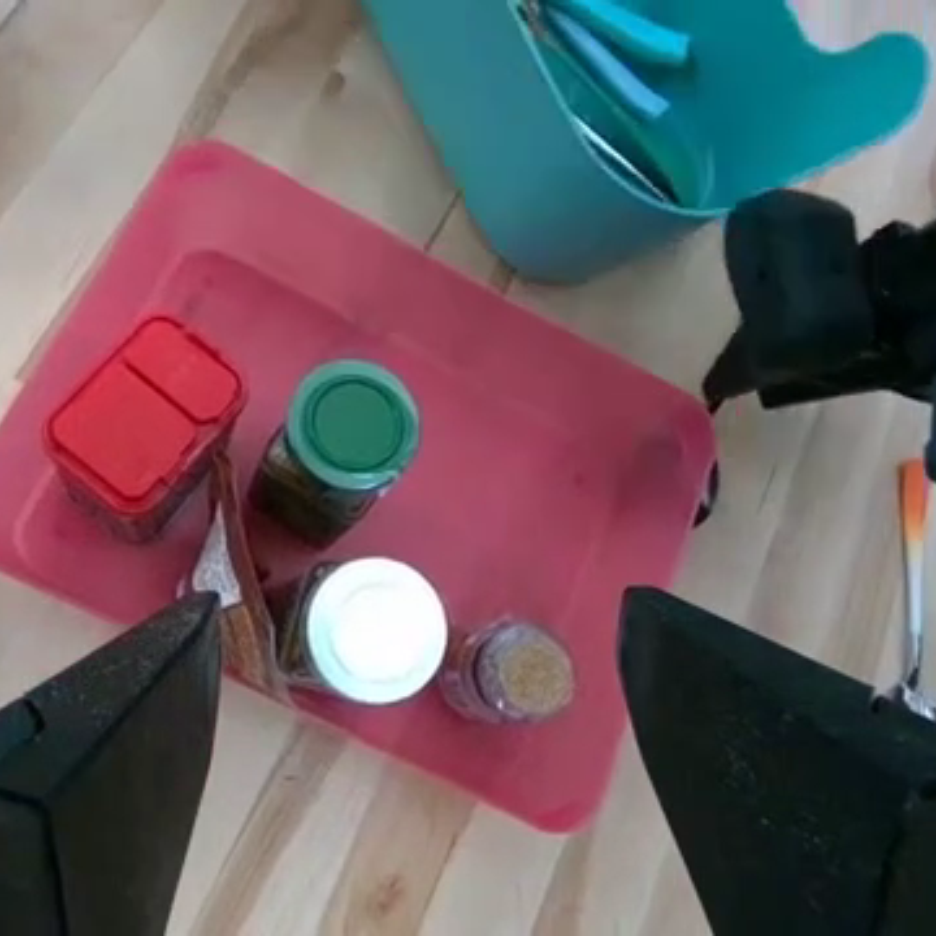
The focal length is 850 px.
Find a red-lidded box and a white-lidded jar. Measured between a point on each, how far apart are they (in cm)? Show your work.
Red-lidded box: pixel (141, 425), depth ≈ 28.3 cm
White-lidded jar: pixel (373, 633), depth ≈ 25.8 cm
Offset in the image plane ≈ 10.1 cm
Depth offset = 28.3 − 25.8 = 2.5 cm
Total distance = √(offset in the image plane² + depth offset²) = √(10.1² + 2.5²) = 10.4 cm
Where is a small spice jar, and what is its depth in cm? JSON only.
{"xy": [510, 669], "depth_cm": 31.8}
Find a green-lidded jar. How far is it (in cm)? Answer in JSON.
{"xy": [347, 435], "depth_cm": 27.1}
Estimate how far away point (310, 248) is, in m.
0.37
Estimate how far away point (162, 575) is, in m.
0.35
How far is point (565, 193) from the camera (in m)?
0.34
